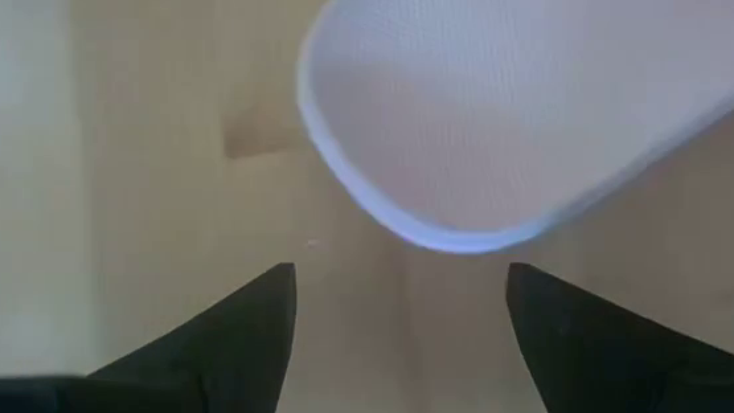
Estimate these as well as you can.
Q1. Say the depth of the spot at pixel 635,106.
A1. Along the camera's viewing axis, the spot at pixel 635,106 is 10.8 cm out.

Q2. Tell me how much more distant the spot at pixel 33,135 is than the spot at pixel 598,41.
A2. Compared with the spot at pixel 598,41, the spot at pixel 33,135 is farther from the lens by 3.2 cm.

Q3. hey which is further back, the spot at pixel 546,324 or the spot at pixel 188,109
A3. As for the spot at pixel 546,324 and the spot at pixel 188,109, the farther away is the spot at pixel 188,109.

